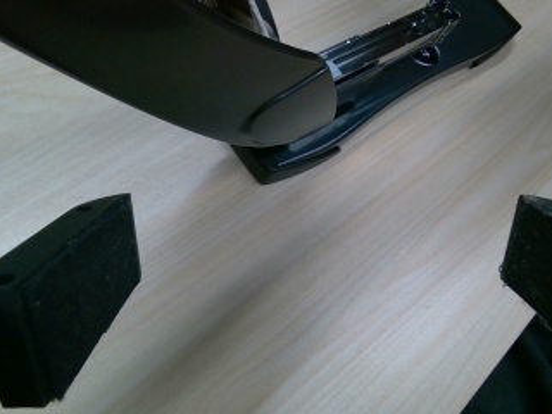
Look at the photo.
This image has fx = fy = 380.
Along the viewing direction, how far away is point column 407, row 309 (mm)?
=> 187 millimetres
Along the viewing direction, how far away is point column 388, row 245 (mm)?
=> 198 millimetres
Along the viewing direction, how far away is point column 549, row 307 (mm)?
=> 79 millimetres
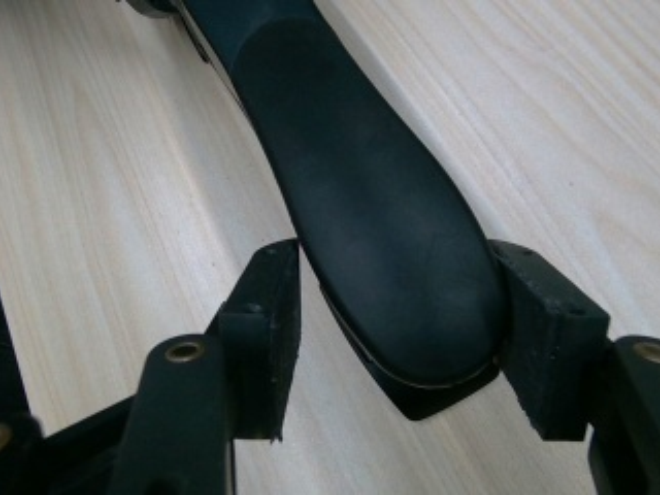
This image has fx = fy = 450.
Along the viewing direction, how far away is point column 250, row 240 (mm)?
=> 196 millimetres
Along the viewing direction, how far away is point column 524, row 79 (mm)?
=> 193 millimetres
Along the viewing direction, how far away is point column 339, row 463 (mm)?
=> 164 millimetres
